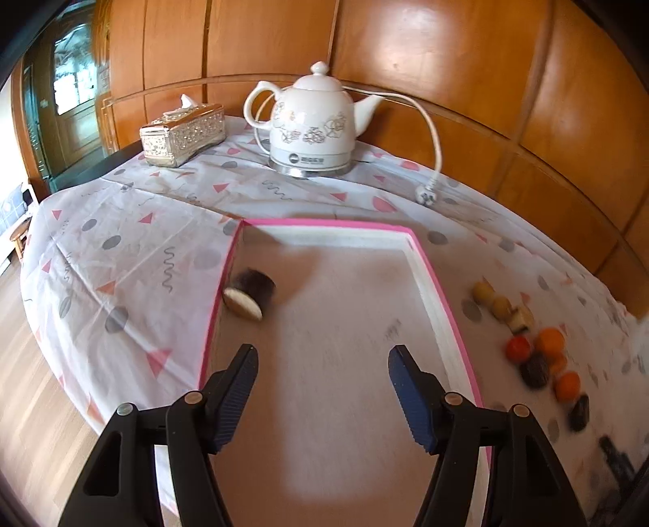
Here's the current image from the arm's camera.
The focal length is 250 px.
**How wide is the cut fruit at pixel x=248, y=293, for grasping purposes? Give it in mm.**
35

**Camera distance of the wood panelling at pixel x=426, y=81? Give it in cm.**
30.8

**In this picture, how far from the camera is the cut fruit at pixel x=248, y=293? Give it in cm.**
17.4

